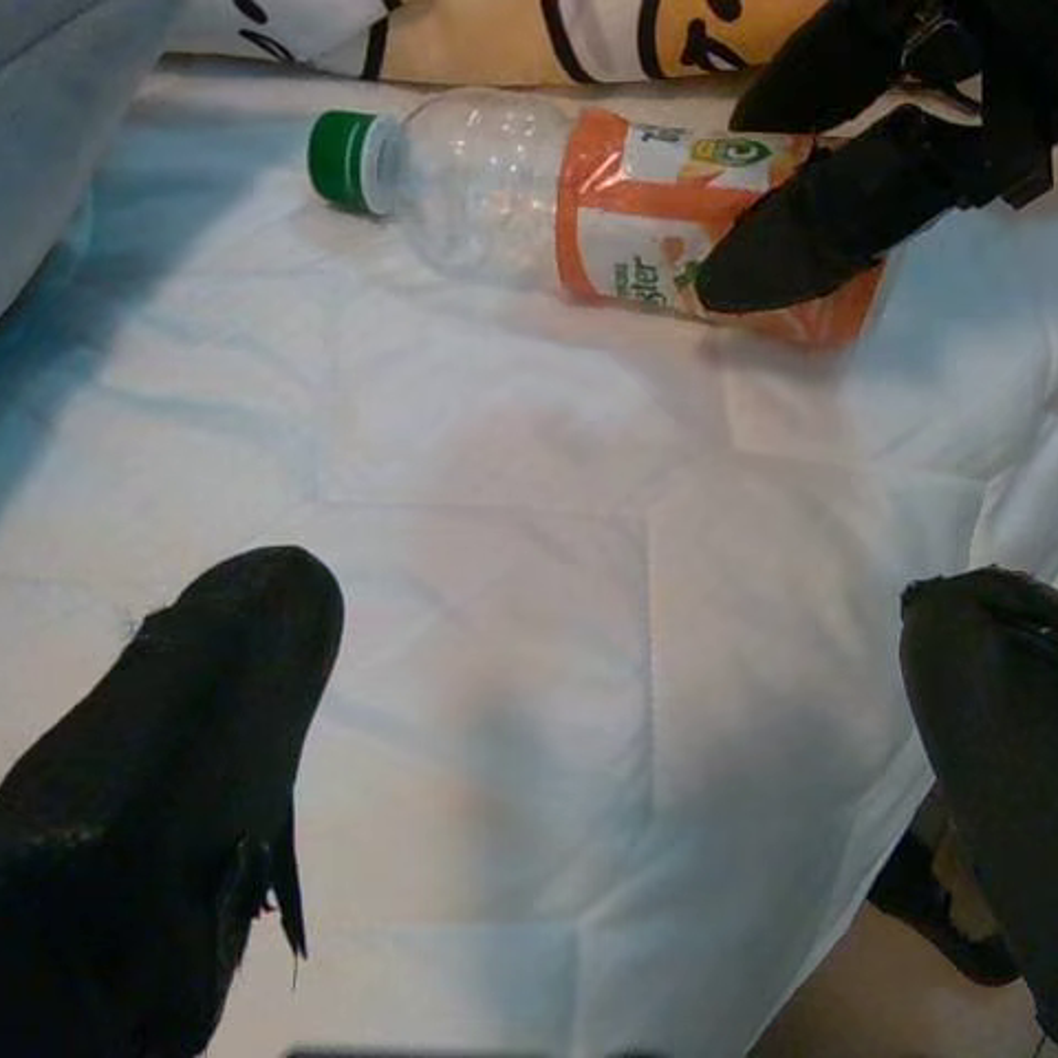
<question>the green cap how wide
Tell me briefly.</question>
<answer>Something like 0.024 m.</answer>
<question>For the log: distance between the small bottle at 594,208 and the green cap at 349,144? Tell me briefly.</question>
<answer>Approximately 0.081 m.</answer>
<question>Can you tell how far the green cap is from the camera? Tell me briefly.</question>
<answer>Somewhere near 0.278 m.</answer>
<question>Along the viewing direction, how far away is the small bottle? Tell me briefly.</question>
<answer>Maybe 0.257 m.</answer>
